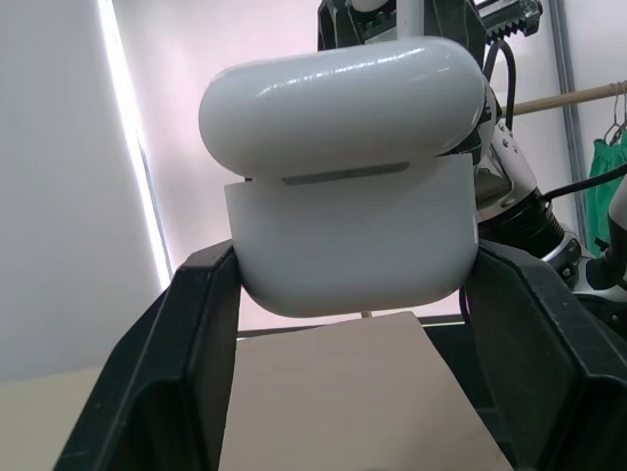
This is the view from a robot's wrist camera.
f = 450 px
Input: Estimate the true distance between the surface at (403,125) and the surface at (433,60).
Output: 1.1 cm
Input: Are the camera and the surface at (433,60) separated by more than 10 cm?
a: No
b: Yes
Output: a
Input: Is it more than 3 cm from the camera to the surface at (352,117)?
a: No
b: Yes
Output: b
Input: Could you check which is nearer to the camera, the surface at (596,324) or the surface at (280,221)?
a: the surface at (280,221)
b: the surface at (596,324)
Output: b
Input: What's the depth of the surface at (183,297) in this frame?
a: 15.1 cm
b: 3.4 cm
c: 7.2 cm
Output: c
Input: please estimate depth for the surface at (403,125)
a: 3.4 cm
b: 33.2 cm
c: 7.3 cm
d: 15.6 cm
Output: c
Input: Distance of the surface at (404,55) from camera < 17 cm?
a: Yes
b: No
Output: a
